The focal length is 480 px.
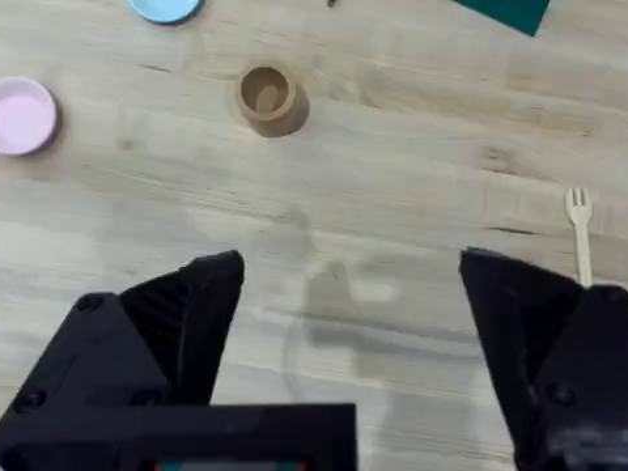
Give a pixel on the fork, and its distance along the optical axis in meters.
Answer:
(578, 234), 0.473 meters

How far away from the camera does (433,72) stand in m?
0.495

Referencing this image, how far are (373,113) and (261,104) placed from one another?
0.380ft

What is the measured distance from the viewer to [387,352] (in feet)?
1.560

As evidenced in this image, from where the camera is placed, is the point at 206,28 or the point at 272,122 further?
the point at 206,28

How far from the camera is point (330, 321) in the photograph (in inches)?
18.87

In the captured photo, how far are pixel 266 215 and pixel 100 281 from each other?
17.5 cm

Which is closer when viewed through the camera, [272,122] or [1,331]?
[272,122]

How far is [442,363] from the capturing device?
0.473 metres

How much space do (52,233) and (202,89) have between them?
8.12 inches

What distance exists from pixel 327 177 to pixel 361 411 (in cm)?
23.7

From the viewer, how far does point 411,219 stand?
19.07 inches

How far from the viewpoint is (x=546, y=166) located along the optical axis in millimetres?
484

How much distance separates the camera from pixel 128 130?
0.500 metres

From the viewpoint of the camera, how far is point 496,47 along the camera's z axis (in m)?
0.495

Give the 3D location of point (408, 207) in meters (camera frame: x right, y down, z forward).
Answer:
(0.098, -0.029, 0.485)

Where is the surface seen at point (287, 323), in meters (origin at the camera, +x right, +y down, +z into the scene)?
(-0.026, 0.088, 0.481)
